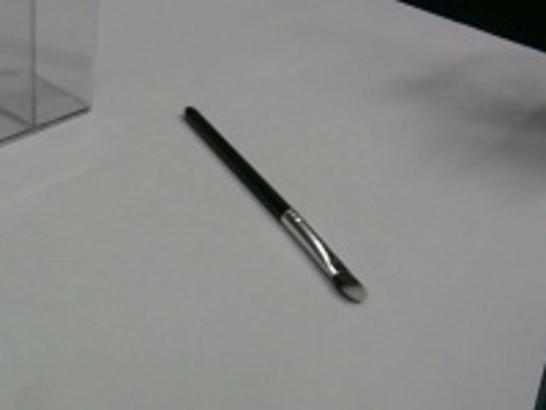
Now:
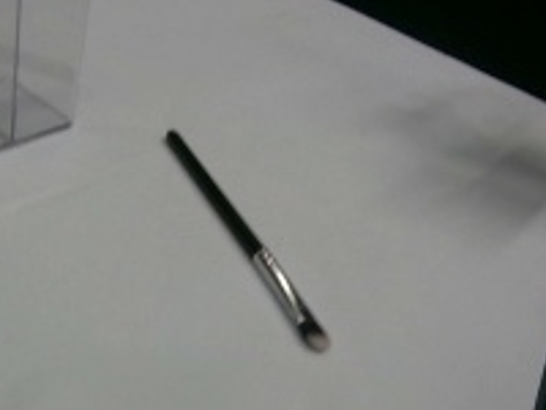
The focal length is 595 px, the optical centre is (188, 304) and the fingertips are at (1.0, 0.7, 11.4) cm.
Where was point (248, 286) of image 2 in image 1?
[276, 245]
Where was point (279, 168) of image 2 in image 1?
[299, 136]
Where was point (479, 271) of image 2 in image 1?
[513, 223]
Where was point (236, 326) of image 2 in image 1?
[268, 282]
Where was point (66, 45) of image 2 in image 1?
[81, 37]
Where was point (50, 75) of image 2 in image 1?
[66, 65]
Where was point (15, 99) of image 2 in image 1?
[34, 89]
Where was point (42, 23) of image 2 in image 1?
[56, 20]
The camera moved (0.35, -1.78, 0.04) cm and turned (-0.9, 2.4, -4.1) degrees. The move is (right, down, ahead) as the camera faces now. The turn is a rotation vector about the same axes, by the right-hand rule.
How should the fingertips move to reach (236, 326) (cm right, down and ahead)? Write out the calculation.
Match in image 1: (268, 282)
Lens distortion: small
Corrected for the turn = (268, 282) rotated by (0.9, -2.4, 4.1) degrees = (245, 278)
Shift in y = 278 - 326 = -48 px
Pixels from centre = 278 - 304 = -26 px
Depth = (focal length · move down - pixels from centre · move ahead) / shift = (595 · (-1.78) - (-26) · 0.04) / (-48) = (-1059.1 - (-1.04)) / (-48) = -1058.06 / (-48) = 22.0 cm
Right of the camera = (x - centre x) · depth / focal length = (236 - 188) · 22.0 / 595 = 1.8 cm
Down from the camera = (y - centre y) · depth / focal length = (326 - 304) · 22.0 / 595 = 0.8 cm
Offset = (right, down, depth) - fingertips = (1.8, 0.8, 22.0) - (1.0, 0.7, 11.4) = (0.8, 0.1, 10.6) cm
Is that point where the fingertips would close? no
